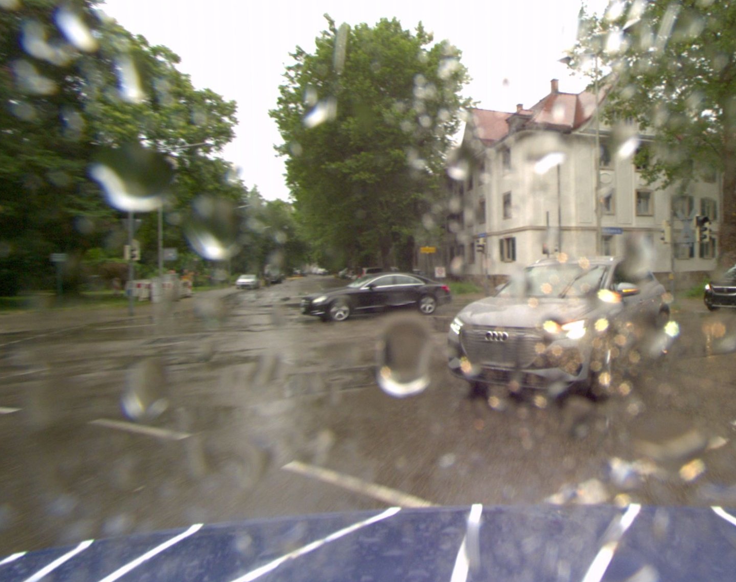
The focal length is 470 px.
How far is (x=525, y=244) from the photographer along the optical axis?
27.9 m

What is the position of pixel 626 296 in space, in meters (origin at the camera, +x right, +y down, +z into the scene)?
(3.21, 0.08, 5.23)

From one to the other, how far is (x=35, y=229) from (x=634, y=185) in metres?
33.4

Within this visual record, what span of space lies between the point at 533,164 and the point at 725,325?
696 inches

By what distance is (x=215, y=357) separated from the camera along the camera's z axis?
10799 mm

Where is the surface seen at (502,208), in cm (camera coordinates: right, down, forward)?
(958, -574, 3127)

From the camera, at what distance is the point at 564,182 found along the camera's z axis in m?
27.3

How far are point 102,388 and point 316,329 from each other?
5999 mm

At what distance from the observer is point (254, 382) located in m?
7.88

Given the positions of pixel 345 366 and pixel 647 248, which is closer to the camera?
pixel 345 366

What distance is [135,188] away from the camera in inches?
1056

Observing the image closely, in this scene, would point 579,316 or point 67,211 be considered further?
point 67,211

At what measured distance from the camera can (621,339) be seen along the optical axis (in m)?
5.05

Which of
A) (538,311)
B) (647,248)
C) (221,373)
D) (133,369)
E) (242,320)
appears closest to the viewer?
(538,311)

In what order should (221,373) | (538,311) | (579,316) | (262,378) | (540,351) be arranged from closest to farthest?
(540,351)
(579,316)
(538,311)
(262,378)
(221,373)

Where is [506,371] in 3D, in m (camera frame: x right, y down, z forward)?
(1.50, 0.86, 4.80)

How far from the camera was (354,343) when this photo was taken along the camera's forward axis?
10663mm

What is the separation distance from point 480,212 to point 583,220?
8972 millimetres

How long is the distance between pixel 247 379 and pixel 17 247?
21618 mm

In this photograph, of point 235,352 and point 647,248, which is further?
point 647,248

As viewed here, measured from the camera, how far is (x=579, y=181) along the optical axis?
27102 millimetres

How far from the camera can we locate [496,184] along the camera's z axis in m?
31.9

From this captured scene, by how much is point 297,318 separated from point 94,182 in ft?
54.7
